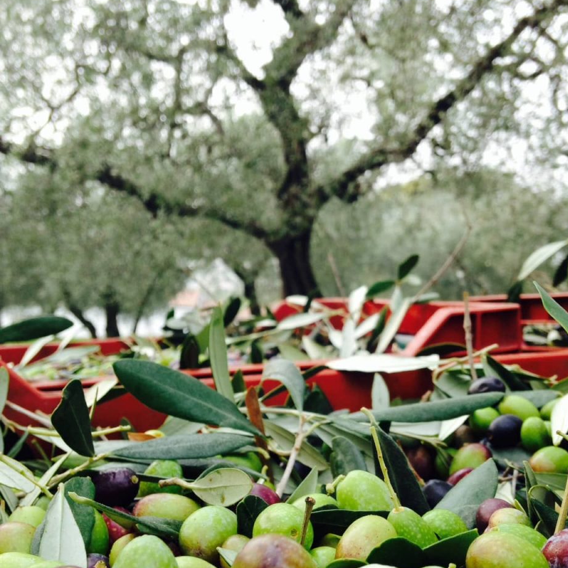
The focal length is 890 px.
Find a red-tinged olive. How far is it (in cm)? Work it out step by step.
Location: (115, 486)
Opposite edges: (95, 489), (139, 483)
Apparent size = √((139 − 95)² + (489 − 483)²) = 44 px
True size ≈ 1.5 cm
Depth = focal length × true size ÷ apparent size = 890 × 1.5 ÷ 44 = 30.3 cm
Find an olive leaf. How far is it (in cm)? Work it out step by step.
Location: (179, 394)
Opposite edges: (113, 366), (258, 432)
Apparent size = √((258 − 113)² + (432 − 366)²) = 159 px
True size ≈ 6.0 cm
Depth = focal length × true size ÷ apparent size = 890 × 6.0 ÷ 159 = 33.6 cm
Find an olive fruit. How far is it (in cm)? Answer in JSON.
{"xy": [507, 565], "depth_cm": 22.8}
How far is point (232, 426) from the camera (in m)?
0.336
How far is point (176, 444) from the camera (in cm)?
32.0
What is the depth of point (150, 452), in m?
0.316
